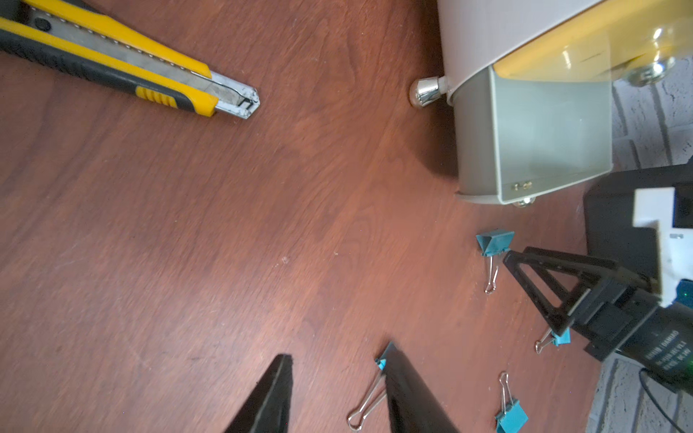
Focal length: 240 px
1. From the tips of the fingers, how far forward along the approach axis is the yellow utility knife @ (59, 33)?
approximately 8.0 centimeters
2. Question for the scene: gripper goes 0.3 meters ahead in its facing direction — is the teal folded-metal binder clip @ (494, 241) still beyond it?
no
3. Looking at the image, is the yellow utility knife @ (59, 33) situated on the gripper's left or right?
left
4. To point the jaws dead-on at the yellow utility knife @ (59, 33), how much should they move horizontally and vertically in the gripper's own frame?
13.5 centimeters left, then 11.1 centimeters up
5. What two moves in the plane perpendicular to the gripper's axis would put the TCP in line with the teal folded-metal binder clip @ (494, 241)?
19.4 centimeters right, then 7.2 centimeters down
